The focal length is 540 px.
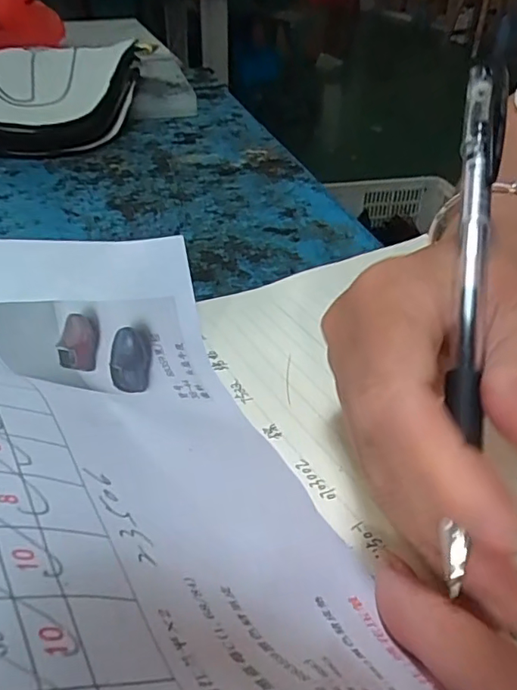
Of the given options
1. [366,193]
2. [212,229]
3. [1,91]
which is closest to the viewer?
[212,229]

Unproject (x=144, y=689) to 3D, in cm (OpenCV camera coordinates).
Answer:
(-1.7, 5.0, 7.9)

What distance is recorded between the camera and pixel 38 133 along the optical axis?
454 millimetres

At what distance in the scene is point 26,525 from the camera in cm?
9.6

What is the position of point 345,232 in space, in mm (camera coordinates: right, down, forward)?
(58, -76, 359)

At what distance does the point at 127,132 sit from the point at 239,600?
48.1 centimetres

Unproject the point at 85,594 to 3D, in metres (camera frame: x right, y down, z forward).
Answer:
(-0.028, 0.041, 0.089)

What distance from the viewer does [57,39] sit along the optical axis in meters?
0.802

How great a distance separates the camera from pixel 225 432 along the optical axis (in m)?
0.196

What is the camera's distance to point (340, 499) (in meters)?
0.183

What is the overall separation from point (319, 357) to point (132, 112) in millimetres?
396

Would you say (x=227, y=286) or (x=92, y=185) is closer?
(x=227, y=286)

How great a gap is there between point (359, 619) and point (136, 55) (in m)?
0.600

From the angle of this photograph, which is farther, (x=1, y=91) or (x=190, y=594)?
(x=1, y=91)

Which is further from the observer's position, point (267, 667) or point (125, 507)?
point (125, 507)

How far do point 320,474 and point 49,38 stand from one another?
849 mm

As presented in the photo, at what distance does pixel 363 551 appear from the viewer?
16.7cm

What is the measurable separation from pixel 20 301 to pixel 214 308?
90 millimetres

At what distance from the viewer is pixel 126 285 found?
23.4 cm

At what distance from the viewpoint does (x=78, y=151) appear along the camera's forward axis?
0.468 m

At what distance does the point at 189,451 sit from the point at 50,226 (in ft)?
0.831

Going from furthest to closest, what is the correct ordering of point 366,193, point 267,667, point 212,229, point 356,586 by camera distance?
point 366,193 → point 212,229 → point 356,586 → point 267,667

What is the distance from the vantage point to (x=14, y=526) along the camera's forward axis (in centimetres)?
9.4
